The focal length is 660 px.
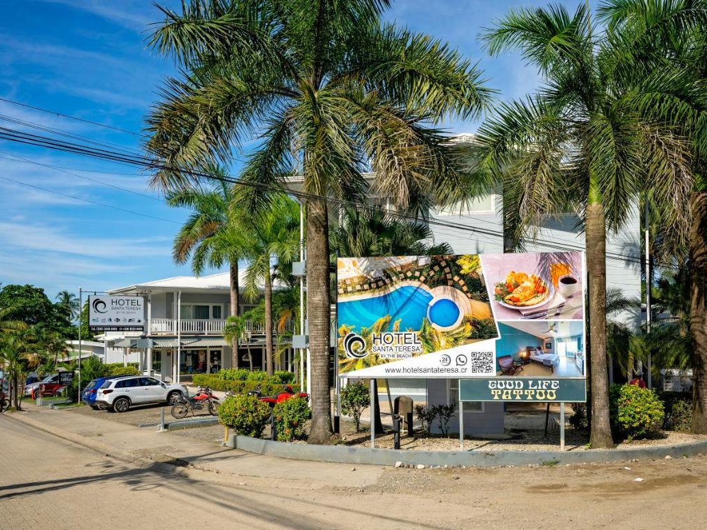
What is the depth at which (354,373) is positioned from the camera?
1484 centimetres

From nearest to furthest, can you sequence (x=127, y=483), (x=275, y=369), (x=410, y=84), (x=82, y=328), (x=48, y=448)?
(x=127, y=483) → (x=410, y=84) → (x=48, y=448) → (x=275, y=369) → (x=82, y=328)

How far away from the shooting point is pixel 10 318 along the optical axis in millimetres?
62074

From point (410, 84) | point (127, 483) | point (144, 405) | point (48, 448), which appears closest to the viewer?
point (127, 483)

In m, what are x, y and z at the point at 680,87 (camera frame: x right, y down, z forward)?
(6.59, -3.59, 13.32)

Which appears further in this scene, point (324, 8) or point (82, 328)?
point (82, 328)

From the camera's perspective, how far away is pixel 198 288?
41.6m

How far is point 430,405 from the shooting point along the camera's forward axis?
56.1 feet

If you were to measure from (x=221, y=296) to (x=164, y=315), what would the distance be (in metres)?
3.99

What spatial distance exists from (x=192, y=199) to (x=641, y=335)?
76.0 feet

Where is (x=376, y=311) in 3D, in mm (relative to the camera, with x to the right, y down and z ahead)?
(533, 1074, 15134)

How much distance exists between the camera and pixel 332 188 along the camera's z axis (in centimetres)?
1508

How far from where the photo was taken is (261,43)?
14223mm

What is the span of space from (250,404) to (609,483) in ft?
27.0

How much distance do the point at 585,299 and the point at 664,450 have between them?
354cm

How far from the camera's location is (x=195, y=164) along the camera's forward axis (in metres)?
14.0

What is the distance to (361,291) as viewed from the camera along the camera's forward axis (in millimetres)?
15313

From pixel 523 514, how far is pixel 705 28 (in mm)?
12248

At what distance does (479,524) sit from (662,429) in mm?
10045

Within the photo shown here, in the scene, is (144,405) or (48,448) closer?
(48,448)

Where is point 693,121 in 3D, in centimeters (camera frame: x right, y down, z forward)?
(681, -287, 1320)

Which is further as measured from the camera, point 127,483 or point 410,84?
point 410,84

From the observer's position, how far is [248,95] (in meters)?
15.0
